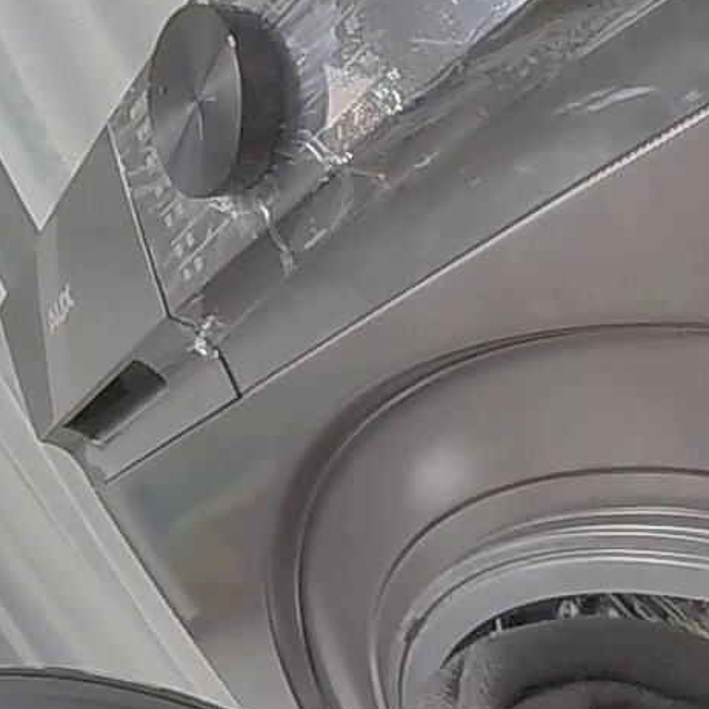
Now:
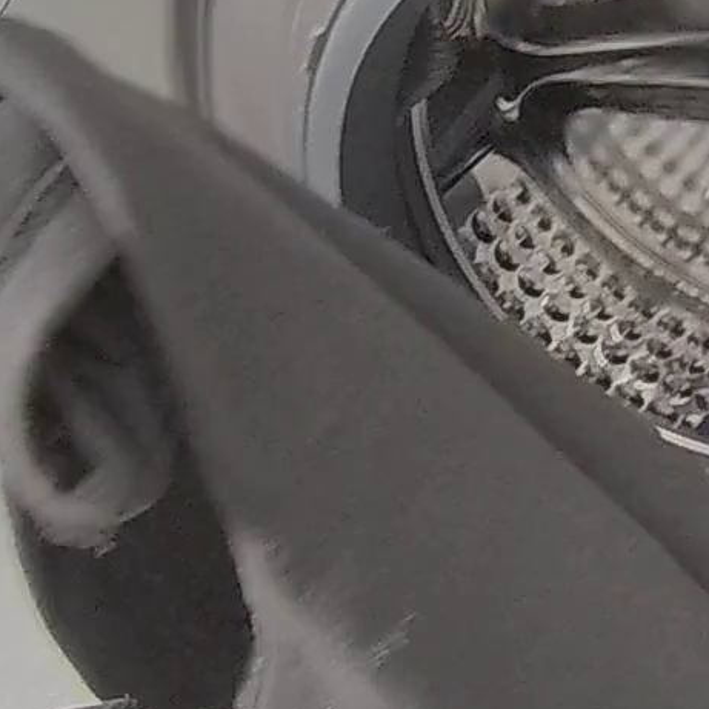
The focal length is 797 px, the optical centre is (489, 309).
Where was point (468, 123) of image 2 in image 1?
hidden
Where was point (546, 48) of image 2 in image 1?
hidden
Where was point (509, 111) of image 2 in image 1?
hidden
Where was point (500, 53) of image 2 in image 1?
hidden
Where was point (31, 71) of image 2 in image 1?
moved
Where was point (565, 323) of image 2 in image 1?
out of view
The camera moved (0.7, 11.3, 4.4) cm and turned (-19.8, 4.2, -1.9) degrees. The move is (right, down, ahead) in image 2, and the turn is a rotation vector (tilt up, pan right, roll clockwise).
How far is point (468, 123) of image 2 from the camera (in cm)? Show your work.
Match in image 1: hidden, so can't triangulate
Estimated depth ≈ 57.1 cm
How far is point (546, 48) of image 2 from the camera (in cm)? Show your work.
Match in image 1: hidden, so can't triangulate
Estimated depth ≈ 58.3 cm
